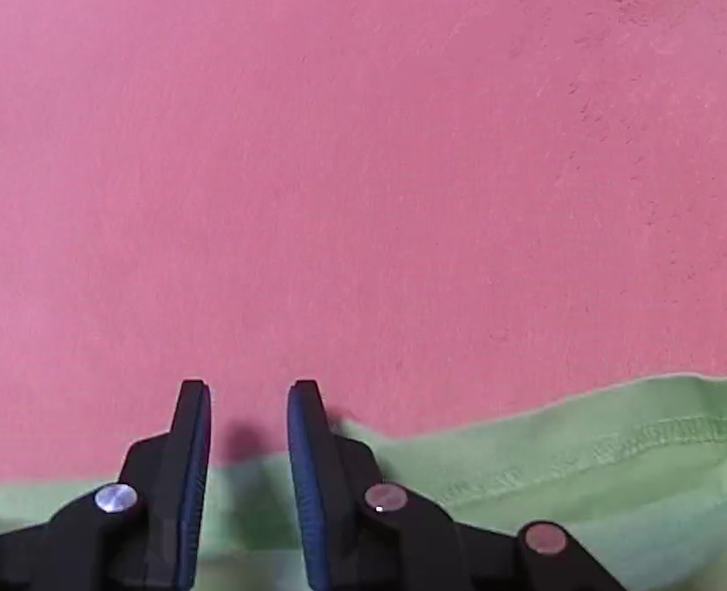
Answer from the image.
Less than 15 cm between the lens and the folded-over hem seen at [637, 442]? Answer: Yes
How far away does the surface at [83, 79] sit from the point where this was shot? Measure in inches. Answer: It's about 8.4 in away.
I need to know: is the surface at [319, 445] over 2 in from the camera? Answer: Yes
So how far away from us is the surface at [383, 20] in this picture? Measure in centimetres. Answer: Estimated at 19.9 cm.
